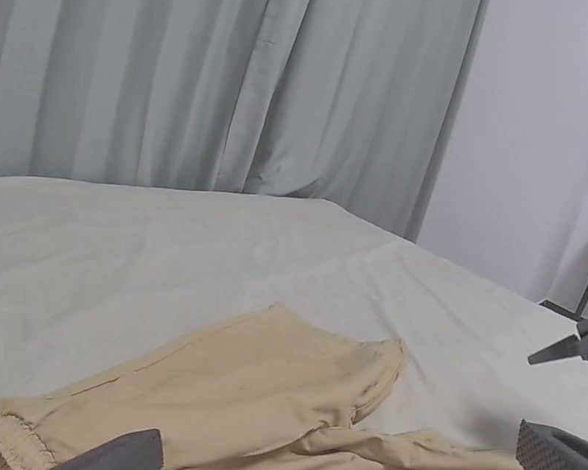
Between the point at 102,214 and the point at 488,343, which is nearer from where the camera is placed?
the point at 488,343

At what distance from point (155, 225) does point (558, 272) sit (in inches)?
94.84

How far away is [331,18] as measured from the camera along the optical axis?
1.373m

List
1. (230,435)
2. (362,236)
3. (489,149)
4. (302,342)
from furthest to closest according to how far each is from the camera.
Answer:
(489,149) → (362,236) → (302,342) → (230,435)

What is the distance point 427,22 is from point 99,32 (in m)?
1.532

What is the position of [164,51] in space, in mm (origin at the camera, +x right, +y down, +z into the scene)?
(-396, -549, 1073)

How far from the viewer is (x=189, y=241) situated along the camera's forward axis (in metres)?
0.827

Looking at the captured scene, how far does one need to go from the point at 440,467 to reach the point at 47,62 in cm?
121.8

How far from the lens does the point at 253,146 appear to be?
1392 mm

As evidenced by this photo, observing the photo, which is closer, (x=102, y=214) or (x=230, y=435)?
(x=230, y=435)

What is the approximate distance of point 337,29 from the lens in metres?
1.419

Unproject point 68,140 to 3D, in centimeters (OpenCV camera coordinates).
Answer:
(-65.4, -27.2, 101.4)

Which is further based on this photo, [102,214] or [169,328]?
[102,214]

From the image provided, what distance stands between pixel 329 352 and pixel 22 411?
0.387 m

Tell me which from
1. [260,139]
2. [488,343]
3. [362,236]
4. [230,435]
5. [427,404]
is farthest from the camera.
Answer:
[260,139]

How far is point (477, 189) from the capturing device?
81.96 inches

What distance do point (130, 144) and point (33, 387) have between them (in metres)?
0.956

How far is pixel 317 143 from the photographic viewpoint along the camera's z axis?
159.8 centimetres

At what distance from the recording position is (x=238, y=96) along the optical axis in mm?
1296

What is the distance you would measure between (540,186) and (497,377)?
1.744 m

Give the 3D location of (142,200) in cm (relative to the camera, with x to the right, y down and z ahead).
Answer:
(-42.3, -9.6, 103.9)

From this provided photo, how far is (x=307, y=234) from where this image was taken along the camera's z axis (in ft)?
3.709

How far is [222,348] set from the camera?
470 mm
